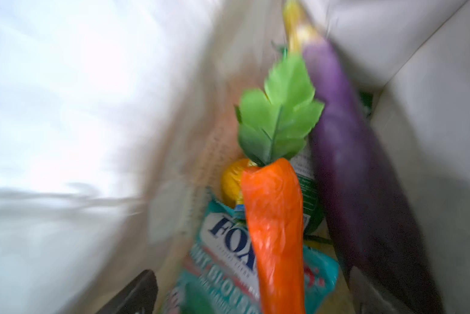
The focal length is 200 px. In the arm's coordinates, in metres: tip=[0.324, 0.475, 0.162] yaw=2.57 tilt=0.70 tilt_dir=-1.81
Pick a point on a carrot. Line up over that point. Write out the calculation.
Carrot: pixel (277, 237)
Where the gripper would land: (259, 265)
Offset right in the picture ≈ 0.011 m
Offset up in the picture ≈ 0.015 m
Picture right, in the arm's axes = (cos(yaw), sin(yaw)) = (cos(2.57), sin(2.57)) = (-0.841, 0.541)
Picture up, in the arm's axes = (-sin(yaw), cos(yaw)) = (-0.541, -0.841)
Move = offset right · picture right + offset up · picture up = 0.011 · (-0.841, 0.541) + 0.015 · (-0.541, -0.841) = (-0.017, -0.007) m
New position = tip + move = (0.324, 0.475) + (-0.017, -0.007) = (0.307, 0.468) m
Length of the move = √((-0.017)² + (-0.007)²) = 0.018 m
Lined up to begin with (within 0.02 m)? 0.018 < 0.02, so yes
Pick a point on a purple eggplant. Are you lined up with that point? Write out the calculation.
Purple eggplant: pixel (358, 187)
Where the gripper would land: (259, 265)
Offset right in the picture ≈ 0.058 m
Offset up in the picture ≈ 0.042 m
Picture right, in the arm's axes = (cos(yaw), sin(yaw)) = (cos(2.57), sin(2.57)) = (-0.841, 0.541)
Picture up, in the arm's axes = (-sin(yaw), cos(yaw)) = (-0.541, -0.841)
Move = offset right · picture right + offset up · picture up = 0.058 · (-0.841, 0.541) + 0.042 · (-0.541, -0.841) = (-0.072, -0.004) m
New position = tip + move = (0.324, 0.475) + (-0.072, -0.004) = (0.252, 0.471) m
Length of the move = √((-0.072)² + (-0.004)²) = 0.072 m
Lined up (within 0.02 m)? 0.072 ≥ 0.02, so no
